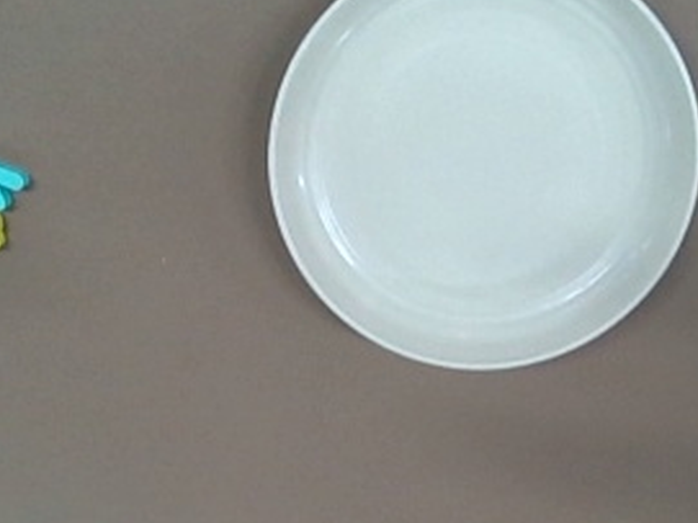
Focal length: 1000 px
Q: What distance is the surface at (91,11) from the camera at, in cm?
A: 48.5
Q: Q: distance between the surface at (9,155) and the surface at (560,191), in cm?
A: 27.3
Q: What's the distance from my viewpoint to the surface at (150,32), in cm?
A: 48.5
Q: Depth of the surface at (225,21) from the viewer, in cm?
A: 48.1
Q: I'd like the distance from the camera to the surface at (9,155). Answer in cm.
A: 50.9
